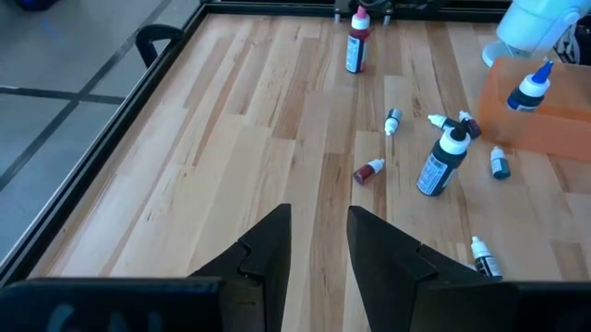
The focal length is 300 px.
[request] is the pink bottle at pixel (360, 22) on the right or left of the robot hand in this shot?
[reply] Right
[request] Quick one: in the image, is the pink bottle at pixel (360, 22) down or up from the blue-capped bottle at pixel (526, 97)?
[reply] Up
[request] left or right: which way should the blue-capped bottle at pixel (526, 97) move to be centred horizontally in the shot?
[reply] Left
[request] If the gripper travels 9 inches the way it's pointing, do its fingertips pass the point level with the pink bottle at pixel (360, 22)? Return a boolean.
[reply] False
